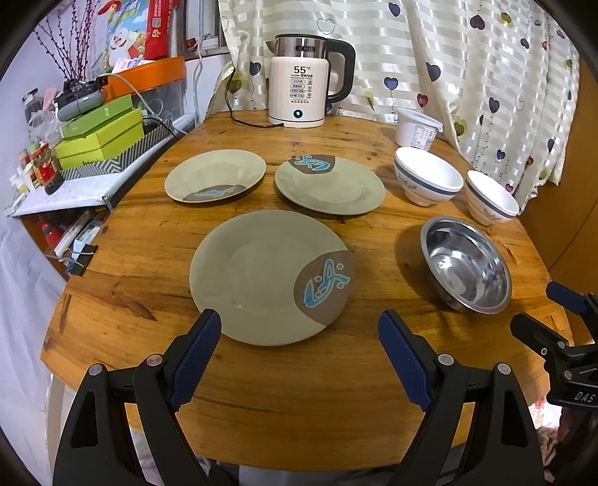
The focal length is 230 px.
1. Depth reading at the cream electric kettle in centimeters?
approx. 43.5 centimetres
